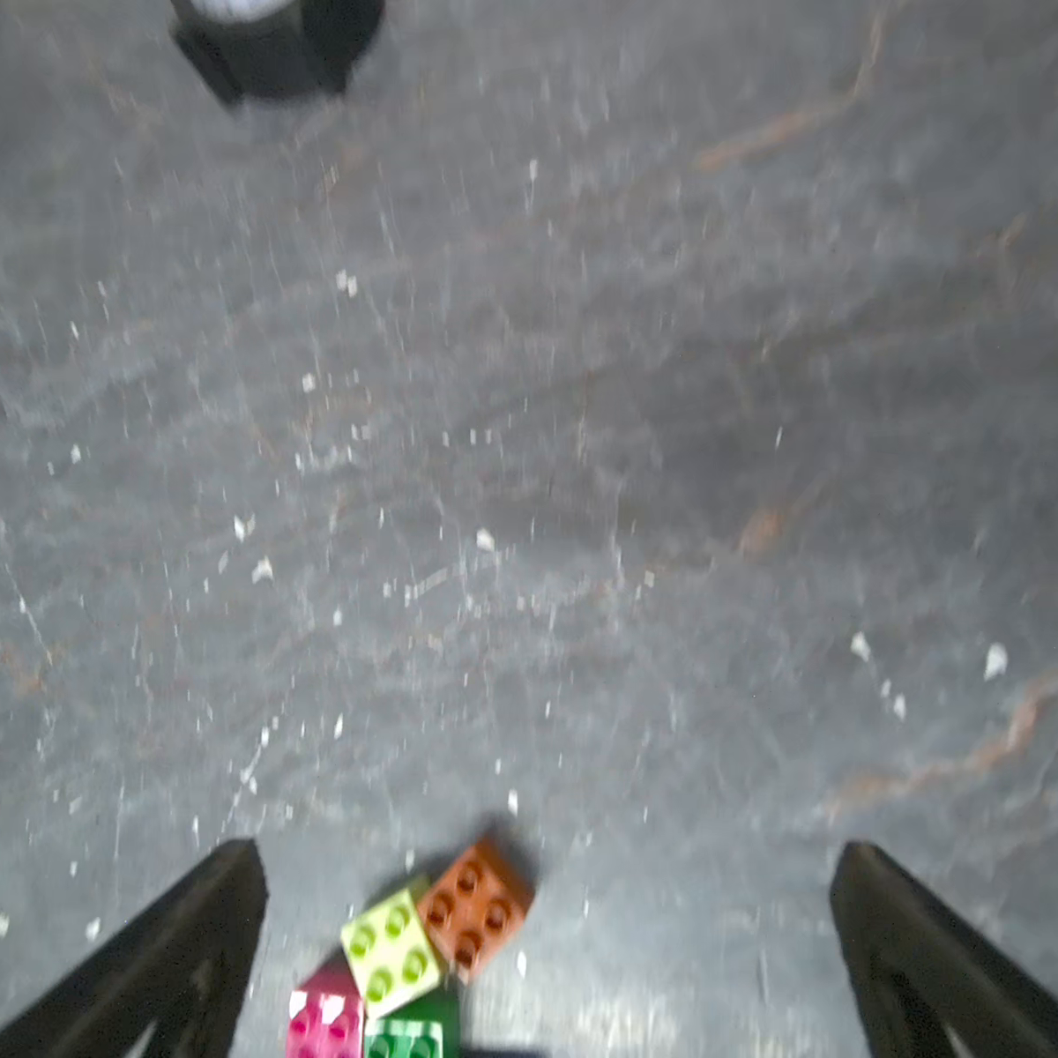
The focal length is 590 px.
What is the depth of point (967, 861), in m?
0.22
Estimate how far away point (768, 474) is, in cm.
25.3
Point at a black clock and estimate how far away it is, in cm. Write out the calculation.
Location: (267, 49)
Edge pixels: (183, 52), (362, 52)
Apparent size = 362 - 183 = 179 px
True size: about 8.9 cm
Depth = focal length * true size / apparent size = 590 * 8.9 / 179 = 29.3 cm
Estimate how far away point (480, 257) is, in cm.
29.5
